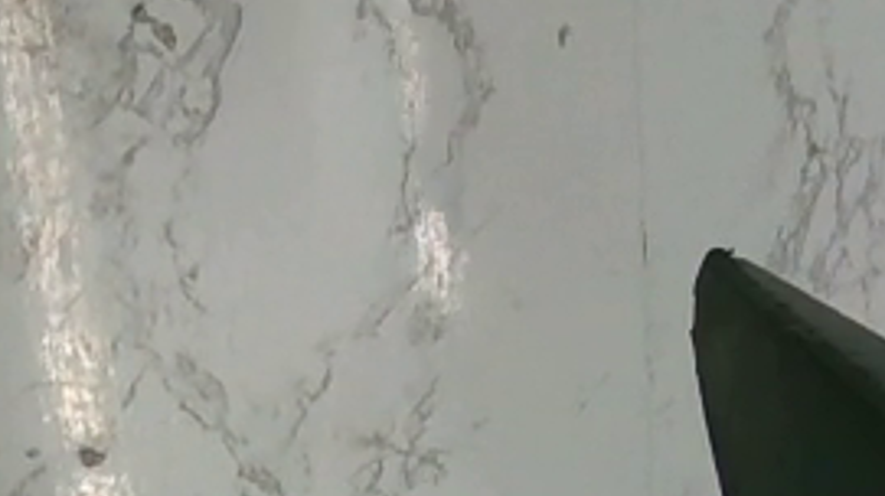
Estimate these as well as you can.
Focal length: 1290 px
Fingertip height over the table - 0.139 m.
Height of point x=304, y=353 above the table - 0.000 m.
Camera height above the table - 0.262 m.
